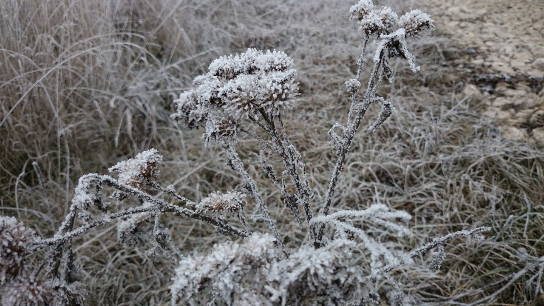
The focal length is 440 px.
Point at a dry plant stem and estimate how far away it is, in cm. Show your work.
Location: (349, 139)
Edges: (316, 243), (383, 52)
Apparent size = √((383 − 316)² + (243 − 52)²) = 202 px
Actual size ≈ 12.7 cm
Depth = focal length × actual size / apparent size = 440 × 12.7 / 202 = 27.7 cm
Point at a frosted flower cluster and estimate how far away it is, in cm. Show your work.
Location: (275, 274)
Edges: (174, 277), (368, 274)
Apparent size = √((368 − 174)² + (277 − 274)²) = 194 px
Actual size ≈ 8.9 cm
Depth = focal length × actual size / apparent size = 440 × 8.9 / 194 = 20.2 cm
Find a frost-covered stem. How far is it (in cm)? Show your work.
Location: (140, 195)
Edges: (29, 253), (244, 231)
Apparent size = √((244 − 29)² + (253 − 231)²) = 216 px
Actual size ≈ 11.6 cm
Depth = focal length × actual size / apparent size = 440 × 11.6 / 216 = 23.6 cm
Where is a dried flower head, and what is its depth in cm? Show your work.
Location: (225, 267)
Edges: (170, 288), (279, 247)
Apparent size = √((279 − 170)² + (288 − 247)²) = 116 px
Actual size ≈ 5.3 cm
Depth = focal length × actual size / apparent size = 440 × 5.3 / 116 = 20.1 cm
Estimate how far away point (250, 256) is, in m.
0.201
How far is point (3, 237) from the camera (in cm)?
19.8
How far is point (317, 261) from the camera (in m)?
0.191
